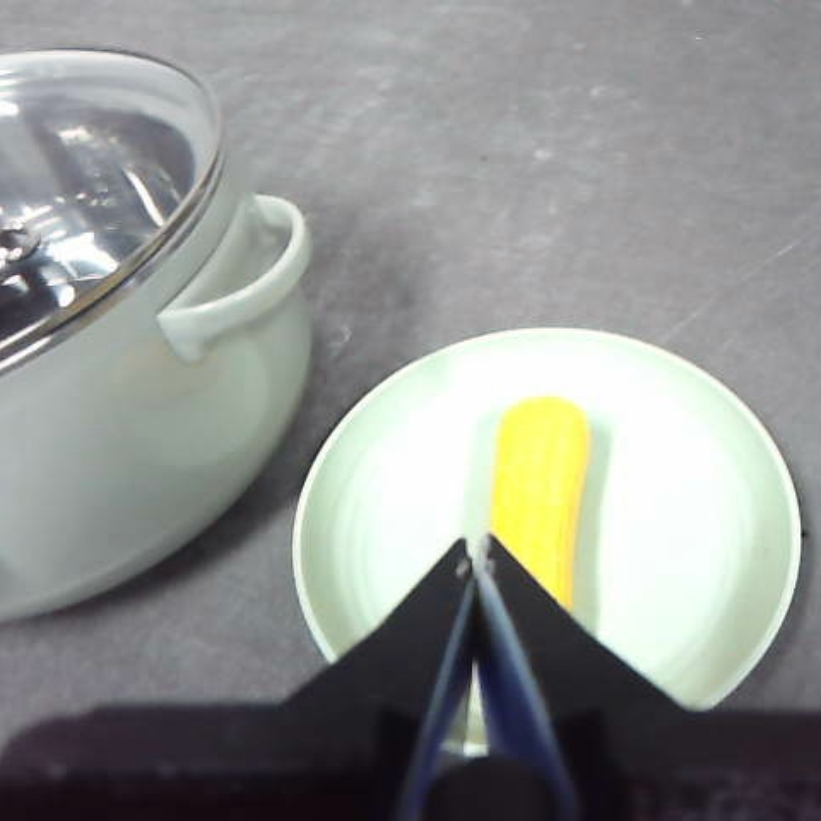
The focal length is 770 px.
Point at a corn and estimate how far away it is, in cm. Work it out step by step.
Location: (541, 486)
Edges: (492, 494), (580, 505)
Apparent size = sqrt((580 - 492)**2 + (505 - 494)**2) = 89 px
Actual size ~ 3.5 cm
Depth = focal length * actual size / apparent size = 770 * 3.5 / 89 = 30.3 cm
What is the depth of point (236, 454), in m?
0.317
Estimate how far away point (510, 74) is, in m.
0.589
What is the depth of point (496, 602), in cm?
10.4
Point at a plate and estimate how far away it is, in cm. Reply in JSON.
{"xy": [686, 513], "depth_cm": 32.3}
